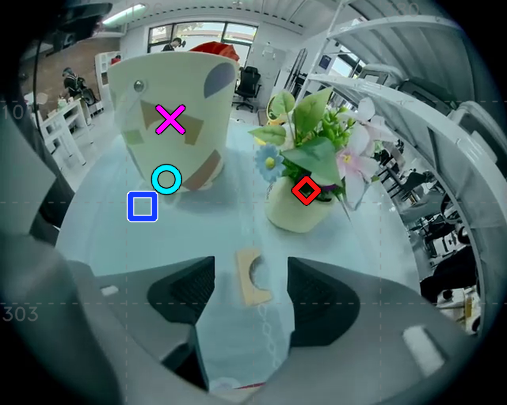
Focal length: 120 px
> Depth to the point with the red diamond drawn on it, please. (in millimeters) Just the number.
151
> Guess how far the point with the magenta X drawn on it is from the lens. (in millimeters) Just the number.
93
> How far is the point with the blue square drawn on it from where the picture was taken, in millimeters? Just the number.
150
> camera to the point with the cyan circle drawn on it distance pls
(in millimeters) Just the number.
153
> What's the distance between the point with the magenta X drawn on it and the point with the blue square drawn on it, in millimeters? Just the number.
142
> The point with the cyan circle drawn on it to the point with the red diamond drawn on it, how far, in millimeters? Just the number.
200
